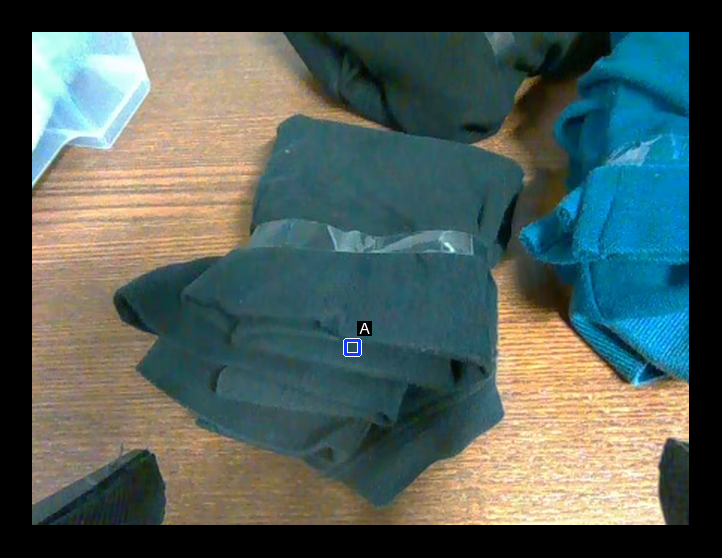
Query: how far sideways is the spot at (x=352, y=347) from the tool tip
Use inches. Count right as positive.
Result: -0.5
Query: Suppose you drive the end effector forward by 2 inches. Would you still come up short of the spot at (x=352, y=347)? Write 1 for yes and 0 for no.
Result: 1
